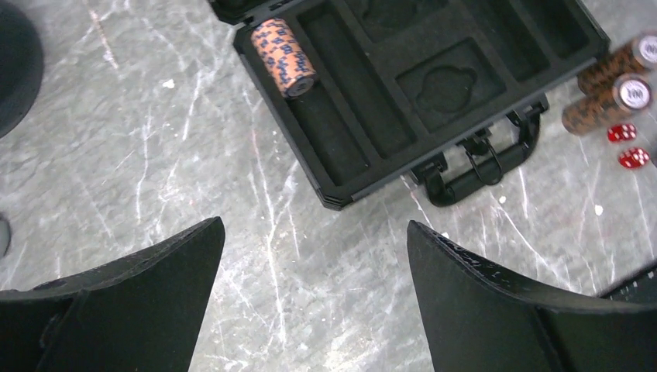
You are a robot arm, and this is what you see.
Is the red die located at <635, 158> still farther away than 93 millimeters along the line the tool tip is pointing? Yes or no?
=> Yes
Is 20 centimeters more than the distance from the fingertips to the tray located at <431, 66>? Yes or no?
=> No
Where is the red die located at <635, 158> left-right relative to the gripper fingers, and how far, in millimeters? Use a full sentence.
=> Compared with the fingertips, the red die located at <635, 158> sits off to the side by 336 millimeters to the right.
